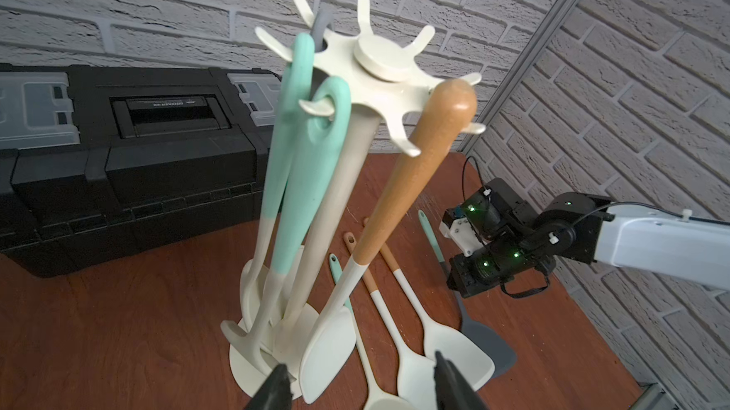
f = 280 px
To center the gripper on the toolbox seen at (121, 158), go left or right? Answer in a sentence. Relative to my fingers, the toolbox is on my left.
Identify whether the teal-handled utensil seen at (318, 148) is left or right of the gripper in the image. Answer in a sentence. In this image, the teal-handled utensil seen at (318, 148) sits on the gripper's left.
how far is the teal-handled utensil seen at (318, 148) off the gripper line vertically in the hand cam
Answer in a sentence. According to the wrist camera, the teal-handled utensil seen at (318, 148) sits relative to the claw's center line at 2.4 inches up.
